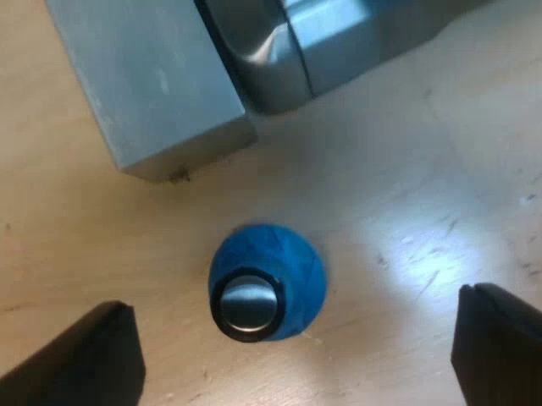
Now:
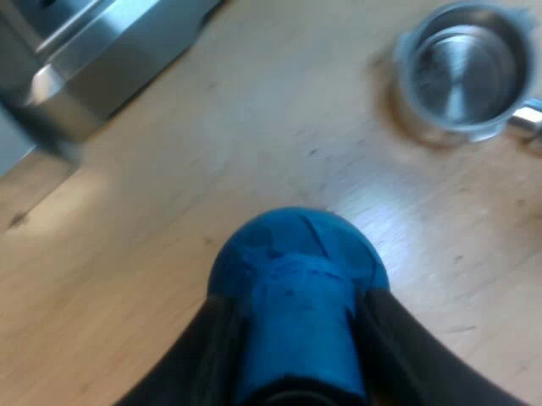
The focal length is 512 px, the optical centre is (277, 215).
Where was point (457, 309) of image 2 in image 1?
out of view
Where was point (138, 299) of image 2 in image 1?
hidden
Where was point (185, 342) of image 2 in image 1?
on the gripper
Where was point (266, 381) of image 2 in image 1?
moved
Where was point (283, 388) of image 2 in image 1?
moved
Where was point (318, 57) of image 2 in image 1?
out of view
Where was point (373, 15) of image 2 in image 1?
out of view
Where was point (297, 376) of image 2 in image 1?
moved
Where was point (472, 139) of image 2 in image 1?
out of view
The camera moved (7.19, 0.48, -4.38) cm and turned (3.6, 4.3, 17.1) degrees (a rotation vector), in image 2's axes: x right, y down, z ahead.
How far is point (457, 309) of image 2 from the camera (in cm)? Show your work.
Match in image 1: out of view, so can't triangulate
Estimated depth ≈ 26.7 cm
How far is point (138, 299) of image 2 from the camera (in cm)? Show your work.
Match in image 1: hidden, so can't triangulate
Estimated depth ≈ 26.6 cm
